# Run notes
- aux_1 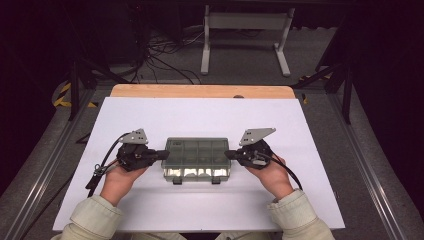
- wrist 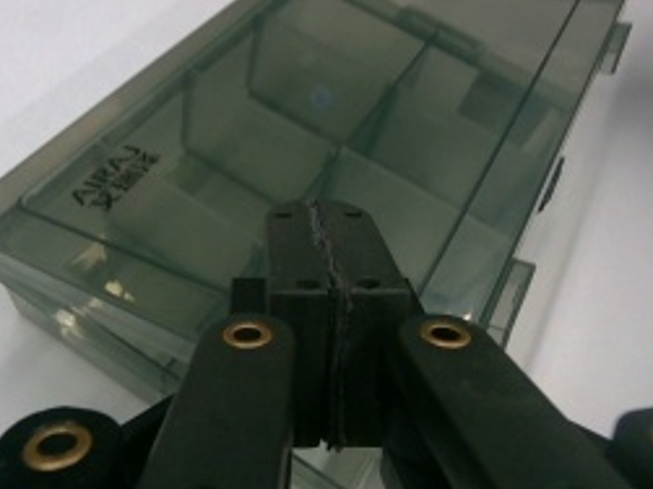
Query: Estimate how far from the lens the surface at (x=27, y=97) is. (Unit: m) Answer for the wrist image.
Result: 0.228 meters
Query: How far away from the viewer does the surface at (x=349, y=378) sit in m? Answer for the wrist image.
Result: 0.088 meters
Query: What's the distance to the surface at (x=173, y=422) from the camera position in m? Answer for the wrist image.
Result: 0.060 meters
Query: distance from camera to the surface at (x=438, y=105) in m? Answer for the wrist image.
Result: 0.232 meters
